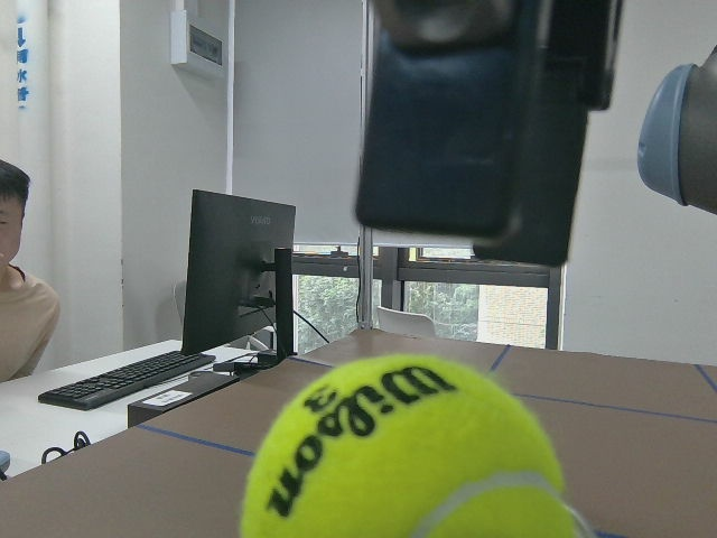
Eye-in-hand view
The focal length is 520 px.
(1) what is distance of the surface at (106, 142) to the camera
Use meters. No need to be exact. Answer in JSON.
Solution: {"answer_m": 2.2}
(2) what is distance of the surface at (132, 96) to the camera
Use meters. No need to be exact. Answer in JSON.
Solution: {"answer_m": 2.2}
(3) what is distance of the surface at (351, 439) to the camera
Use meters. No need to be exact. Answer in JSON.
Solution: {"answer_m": 0.1}
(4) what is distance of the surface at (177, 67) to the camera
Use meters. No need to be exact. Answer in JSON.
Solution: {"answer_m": 2.4}
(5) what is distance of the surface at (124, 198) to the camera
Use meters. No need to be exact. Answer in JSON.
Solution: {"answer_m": 2.2}
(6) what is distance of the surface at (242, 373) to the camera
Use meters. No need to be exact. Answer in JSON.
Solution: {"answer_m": 1.2}
